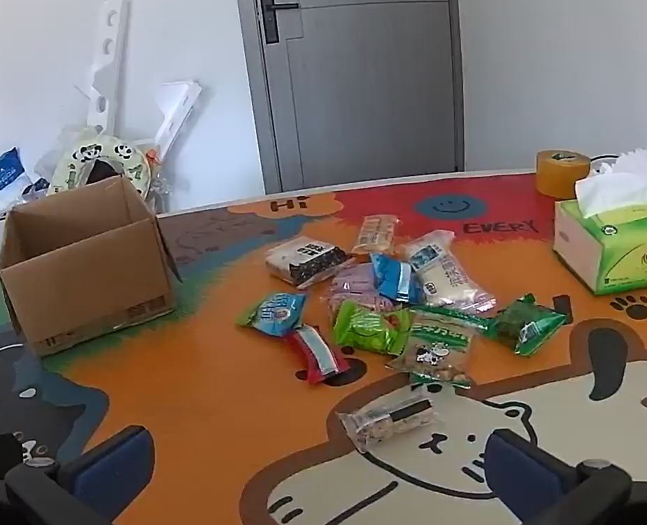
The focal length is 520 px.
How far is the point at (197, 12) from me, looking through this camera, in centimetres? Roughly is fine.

182 cm

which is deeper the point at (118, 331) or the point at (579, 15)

the point at (579, 15)

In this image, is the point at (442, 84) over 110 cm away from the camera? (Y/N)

Y

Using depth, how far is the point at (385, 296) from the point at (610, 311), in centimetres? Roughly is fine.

21 cm

